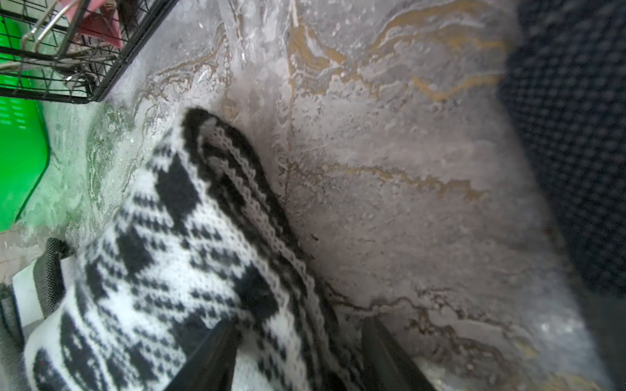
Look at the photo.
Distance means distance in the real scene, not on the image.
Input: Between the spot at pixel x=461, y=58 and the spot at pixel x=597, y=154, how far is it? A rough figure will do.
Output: 0.04 meters
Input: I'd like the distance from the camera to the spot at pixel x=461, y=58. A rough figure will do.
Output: 0.08 meters
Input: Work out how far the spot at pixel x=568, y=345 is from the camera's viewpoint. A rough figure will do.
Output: 0.08 meters
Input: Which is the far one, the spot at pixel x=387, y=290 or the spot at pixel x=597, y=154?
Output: The spot at pixel x=387, y=290
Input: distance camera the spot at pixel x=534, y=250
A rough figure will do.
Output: 0.08 meters
